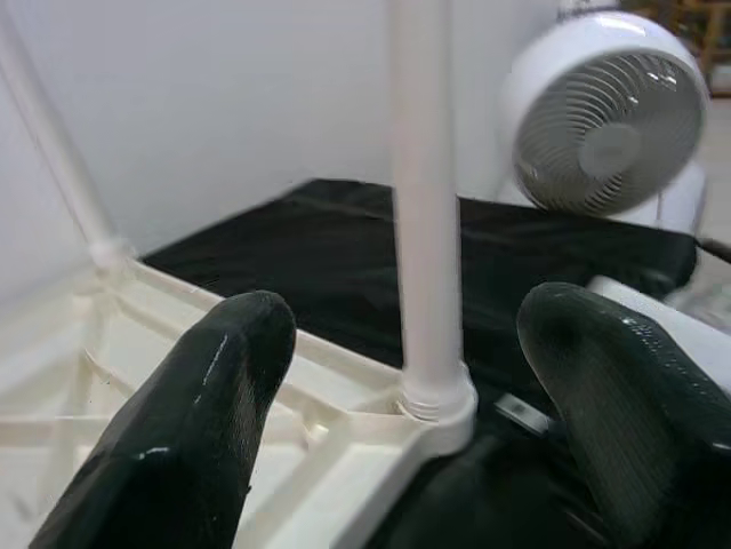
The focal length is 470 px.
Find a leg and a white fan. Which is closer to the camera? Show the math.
Leg: pixel (424, 206), depth ≈ 21.9 cm
White fan: pixel (604, 113), depth ≈ 55.0 cm
Compare the depths: 21.9 < 55.0
Answer: leg
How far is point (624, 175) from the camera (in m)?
0.592
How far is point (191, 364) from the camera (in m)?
0.067
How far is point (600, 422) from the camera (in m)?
0.074
